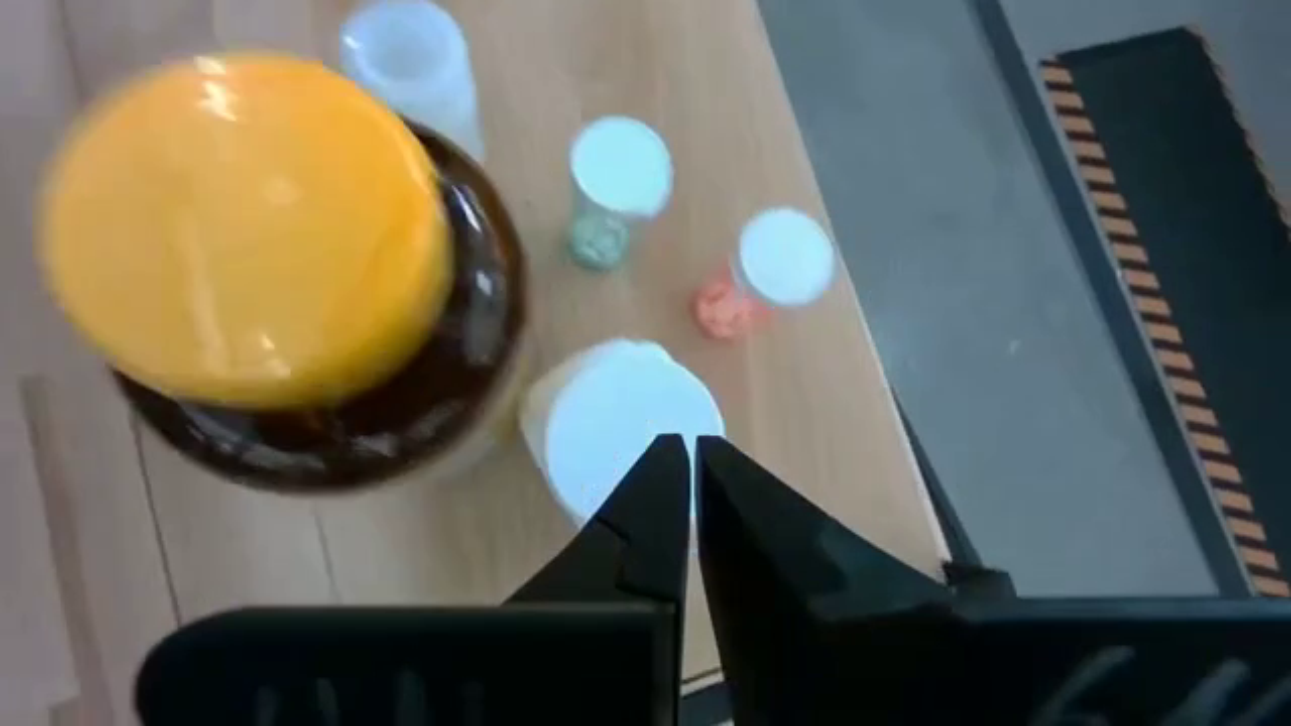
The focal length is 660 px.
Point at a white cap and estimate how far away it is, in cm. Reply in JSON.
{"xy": [787, 249], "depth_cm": 17.6}
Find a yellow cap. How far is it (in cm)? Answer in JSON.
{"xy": [249, 251], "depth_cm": 8.1}
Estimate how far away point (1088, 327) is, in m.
1.350
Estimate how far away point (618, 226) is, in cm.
19.4
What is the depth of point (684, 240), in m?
0.238
